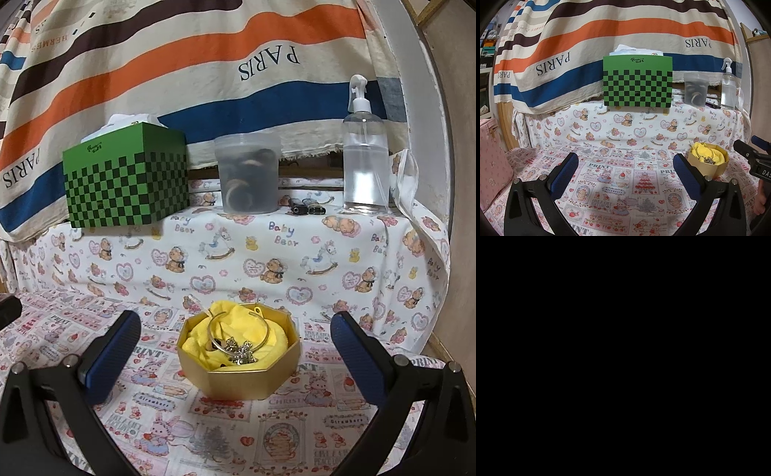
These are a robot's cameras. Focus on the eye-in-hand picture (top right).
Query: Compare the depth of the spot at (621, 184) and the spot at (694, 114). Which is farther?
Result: The spot at (694, 114)
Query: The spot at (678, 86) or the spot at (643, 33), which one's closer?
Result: The spot at (643, 33)
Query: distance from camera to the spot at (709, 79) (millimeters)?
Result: 306 mm
